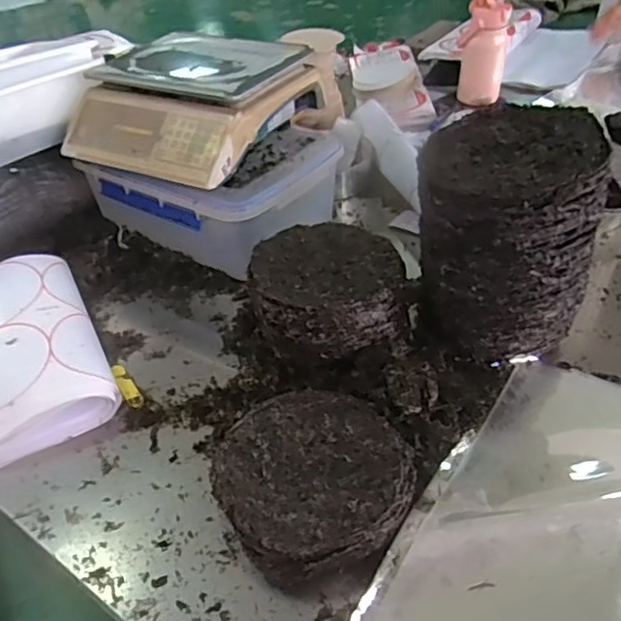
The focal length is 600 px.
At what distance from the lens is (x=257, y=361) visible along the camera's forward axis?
837 mm

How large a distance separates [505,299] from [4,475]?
0.65 m

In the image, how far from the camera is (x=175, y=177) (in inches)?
35.51

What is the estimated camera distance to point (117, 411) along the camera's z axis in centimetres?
77.0

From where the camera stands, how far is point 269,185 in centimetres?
93.3

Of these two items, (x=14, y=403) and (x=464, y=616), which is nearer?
(x=464, y=616)

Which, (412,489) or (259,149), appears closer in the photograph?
(412,489)

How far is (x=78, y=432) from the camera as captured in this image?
0.74 meters

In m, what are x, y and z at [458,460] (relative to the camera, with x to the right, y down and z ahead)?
(0.171, 0.174, 0.683)

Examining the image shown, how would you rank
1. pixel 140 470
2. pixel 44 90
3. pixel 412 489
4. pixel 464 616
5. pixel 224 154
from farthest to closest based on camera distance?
pixel 44 90, pixel 224 154, pixel 140 470, pixel 412 489, pixel 464 616

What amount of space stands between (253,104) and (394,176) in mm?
393

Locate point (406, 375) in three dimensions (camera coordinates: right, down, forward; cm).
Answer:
(11.8, 8.1, 73.5)

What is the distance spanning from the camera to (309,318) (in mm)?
752

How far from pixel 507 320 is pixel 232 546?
430 millimetres

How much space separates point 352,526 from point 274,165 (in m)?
0.60

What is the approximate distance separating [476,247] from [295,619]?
17.71 inches

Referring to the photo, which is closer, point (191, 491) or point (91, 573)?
point (91, 573)

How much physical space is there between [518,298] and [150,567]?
20.55 inches

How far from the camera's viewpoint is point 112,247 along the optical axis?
3.371 ft

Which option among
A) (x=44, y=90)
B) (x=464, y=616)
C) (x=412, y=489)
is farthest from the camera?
(x=44, y=90)

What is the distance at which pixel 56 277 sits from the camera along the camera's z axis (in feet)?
3.03

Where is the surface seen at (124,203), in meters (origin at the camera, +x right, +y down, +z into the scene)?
(-0.324, -0.184, 1.038)

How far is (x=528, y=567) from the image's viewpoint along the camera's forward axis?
582 millimetres
